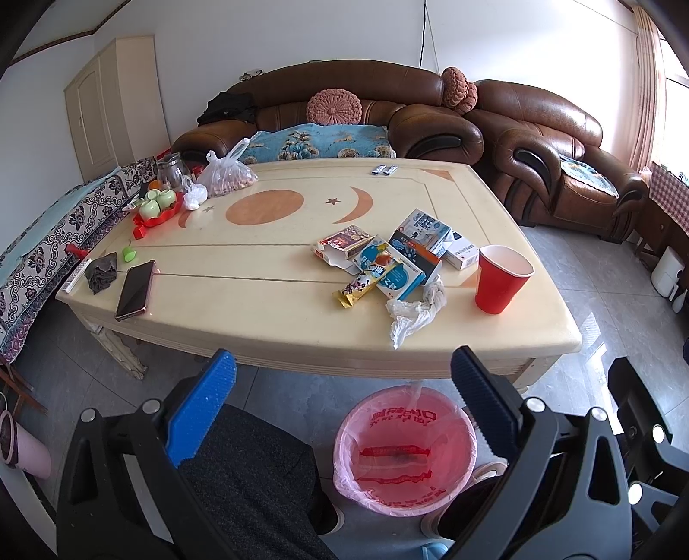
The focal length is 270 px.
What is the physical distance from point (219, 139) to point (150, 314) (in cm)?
136.5

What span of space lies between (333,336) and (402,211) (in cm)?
36.5

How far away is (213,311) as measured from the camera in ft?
1.26

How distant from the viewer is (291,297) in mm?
401

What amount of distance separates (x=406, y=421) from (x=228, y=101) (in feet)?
6.92

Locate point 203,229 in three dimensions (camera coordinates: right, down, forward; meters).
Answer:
(-0.351, -0.126, 0.584)

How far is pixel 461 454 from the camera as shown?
38.8 cm

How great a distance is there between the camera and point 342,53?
4.801 feet

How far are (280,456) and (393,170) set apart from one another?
796mm

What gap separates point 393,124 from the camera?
49.65 inches

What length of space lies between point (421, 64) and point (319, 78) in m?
0.80

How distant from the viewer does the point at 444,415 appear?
0.46 metres

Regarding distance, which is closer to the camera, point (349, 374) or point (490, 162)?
point (349, 374)

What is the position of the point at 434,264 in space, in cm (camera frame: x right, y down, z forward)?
(13.3, -2.4, 37.9)

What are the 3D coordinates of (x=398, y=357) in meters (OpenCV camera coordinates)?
(0.070, 0.101, 0.330)

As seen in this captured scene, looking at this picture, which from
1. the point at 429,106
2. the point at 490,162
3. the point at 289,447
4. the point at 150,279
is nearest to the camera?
the point at 289,447

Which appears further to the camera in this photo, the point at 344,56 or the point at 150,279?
the point at 344,56

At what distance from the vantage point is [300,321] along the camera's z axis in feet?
1.21

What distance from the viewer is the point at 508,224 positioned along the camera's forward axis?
0.54 m

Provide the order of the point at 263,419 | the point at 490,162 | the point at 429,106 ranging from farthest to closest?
the point at 429,106 > the point at 490,162 > the point at 263,419

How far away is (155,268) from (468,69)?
229.7 cm

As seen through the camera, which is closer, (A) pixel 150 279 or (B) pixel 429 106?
(A) pixel 150 279

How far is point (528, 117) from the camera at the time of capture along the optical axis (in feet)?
4.38
